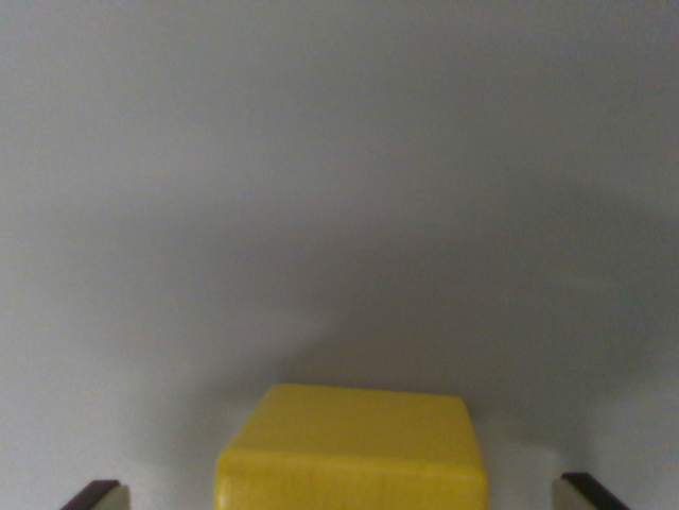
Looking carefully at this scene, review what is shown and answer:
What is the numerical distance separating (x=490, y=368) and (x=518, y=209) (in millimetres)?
36

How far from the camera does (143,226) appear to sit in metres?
0.149

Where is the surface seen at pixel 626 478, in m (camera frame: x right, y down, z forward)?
(0.064, 0.049, 0.148)

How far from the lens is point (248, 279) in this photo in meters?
0.148

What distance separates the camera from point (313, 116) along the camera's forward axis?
0.471 ft

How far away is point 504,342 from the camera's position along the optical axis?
145 millimetres

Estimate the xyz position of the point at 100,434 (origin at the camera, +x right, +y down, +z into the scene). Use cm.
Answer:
(-5.8, 4.1, 15.6)

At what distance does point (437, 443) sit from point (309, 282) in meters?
0.046

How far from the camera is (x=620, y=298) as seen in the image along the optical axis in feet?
0.468

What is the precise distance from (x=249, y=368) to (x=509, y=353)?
59 millimetres

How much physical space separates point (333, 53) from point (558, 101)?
49 millimetres

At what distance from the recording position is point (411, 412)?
14.0 cm

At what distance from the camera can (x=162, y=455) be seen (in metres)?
0.155

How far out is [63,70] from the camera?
148 millimetres

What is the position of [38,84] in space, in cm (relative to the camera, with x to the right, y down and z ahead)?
(-7.0, -4.0, 14.9)

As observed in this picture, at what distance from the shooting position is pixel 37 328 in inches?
6.08

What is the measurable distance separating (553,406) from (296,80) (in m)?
0.093

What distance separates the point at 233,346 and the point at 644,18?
115 mm
